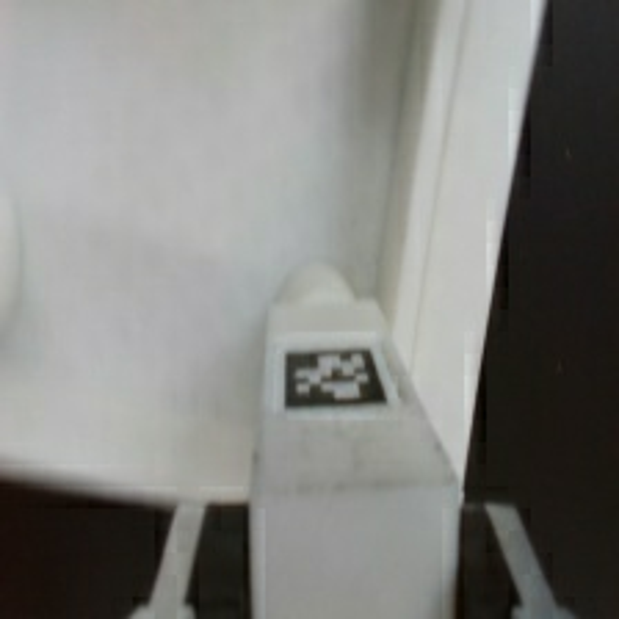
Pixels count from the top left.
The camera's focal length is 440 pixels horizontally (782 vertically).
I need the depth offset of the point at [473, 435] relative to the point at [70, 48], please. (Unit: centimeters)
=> 3.2 cm
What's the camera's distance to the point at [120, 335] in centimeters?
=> 14.7 cm
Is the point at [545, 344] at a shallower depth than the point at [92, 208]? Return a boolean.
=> False
